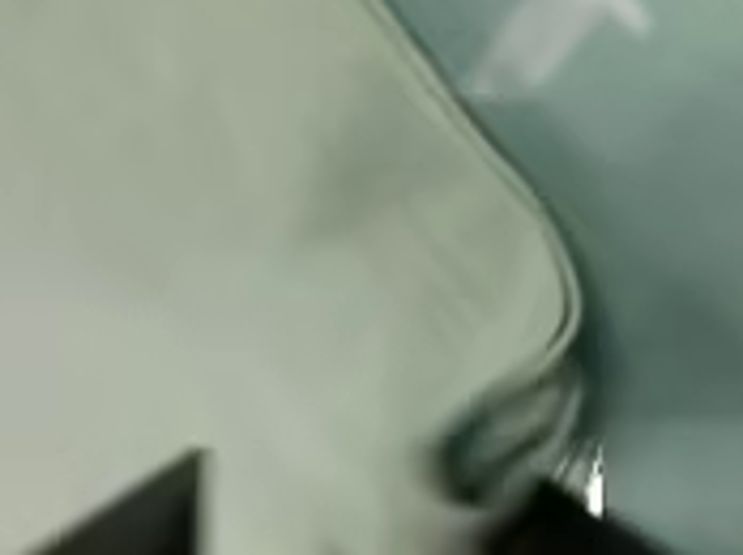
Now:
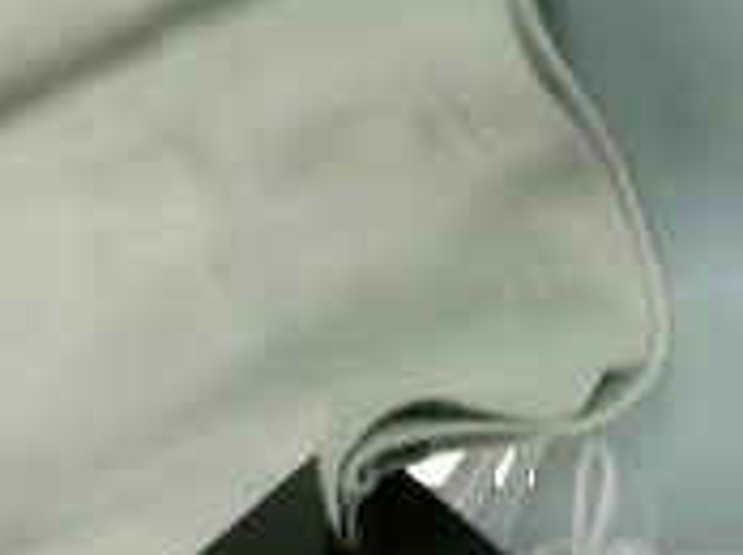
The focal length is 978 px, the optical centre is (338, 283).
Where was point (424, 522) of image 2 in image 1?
on the gripper
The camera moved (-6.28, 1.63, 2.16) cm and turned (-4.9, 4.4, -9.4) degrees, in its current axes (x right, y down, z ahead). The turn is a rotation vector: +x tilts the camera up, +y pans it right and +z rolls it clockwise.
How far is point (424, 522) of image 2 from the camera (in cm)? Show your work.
Match in image 1: it moves with the camera, so can't triangulate
Depth ~ 15.4 cm
